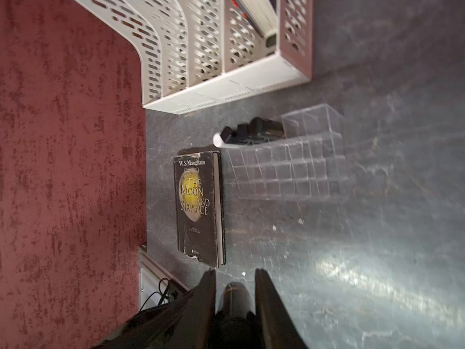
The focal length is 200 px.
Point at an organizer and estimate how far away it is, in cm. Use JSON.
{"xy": [295, 169], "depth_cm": 28.9}
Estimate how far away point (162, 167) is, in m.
0.550
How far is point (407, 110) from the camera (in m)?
0.205
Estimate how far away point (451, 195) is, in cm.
18.7
